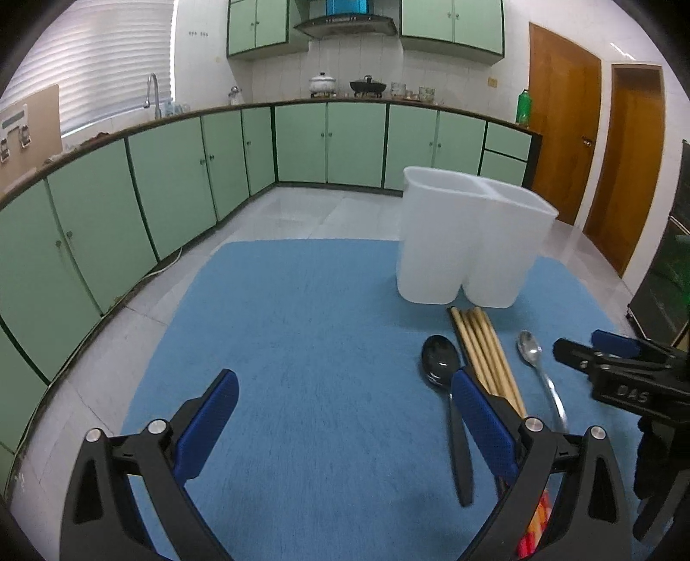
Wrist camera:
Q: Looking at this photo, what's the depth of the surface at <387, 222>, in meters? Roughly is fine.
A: 1.60 m.
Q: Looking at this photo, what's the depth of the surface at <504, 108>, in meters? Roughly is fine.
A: 1.59 m.
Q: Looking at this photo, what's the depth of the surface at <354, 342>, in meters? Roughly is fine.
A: 0.23 m.
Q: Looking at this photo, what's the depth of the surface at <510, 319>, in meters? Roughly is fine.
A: 0.25 m.
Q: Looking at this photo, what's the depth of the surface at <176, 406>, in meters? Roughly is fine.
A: 0.17 m.
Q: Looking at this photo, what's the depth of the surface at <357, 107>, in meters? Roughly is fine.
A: 1.60 m.
